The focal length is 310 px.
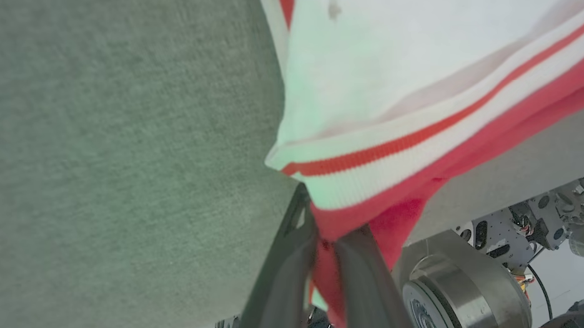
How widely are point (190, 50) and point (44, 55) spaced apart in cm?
4.2

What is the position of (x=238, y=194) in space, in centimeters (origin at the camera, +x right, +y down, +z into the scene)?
(-2.2, 1.3, 13.2)

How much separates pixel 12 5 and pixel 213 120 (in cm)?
6.4

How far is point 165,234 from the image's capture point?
0.14m

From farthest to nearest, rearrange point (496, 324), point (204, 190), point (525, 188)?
point (496, 324)
point (525, 188)
point (204, 190)

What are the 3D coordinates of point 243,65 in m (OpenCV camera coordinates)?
(-0.017, -0.034, 0.104)

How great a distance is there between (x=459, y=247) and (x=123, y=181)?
17.20 inches

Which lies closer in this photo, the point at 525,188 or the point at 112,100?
the point at 112,100

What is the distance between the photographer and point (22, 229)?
4.93 inches

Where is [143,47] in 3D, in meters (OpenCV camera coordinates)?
(-0.047, -0.037, 0.098)

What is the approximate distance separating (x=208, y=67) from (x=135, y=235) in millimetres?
77

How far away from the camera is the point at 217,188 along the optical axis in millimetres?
129

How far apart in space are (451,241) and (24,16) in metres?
0.49

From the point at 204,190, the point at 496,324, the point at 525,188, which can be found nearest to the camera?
the point at 204,190

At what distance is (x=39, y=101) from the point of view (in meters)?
0.10

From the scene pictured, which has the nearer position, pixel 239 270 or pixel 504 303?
pixel 239 270

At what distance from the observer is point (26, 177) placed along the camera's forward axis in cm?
11.5

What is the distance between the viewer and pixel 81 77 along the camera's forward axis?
101 millimetres

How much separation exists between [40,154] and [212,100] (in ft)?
0.20

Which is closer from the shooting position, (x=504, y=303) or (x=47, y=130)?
(x=47, y=130)

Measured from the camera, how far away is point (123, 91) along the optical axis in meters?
0.10

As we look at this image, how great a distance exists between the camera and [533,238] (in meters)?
0.52

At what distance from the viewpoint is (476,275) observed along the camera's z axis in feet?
1.24
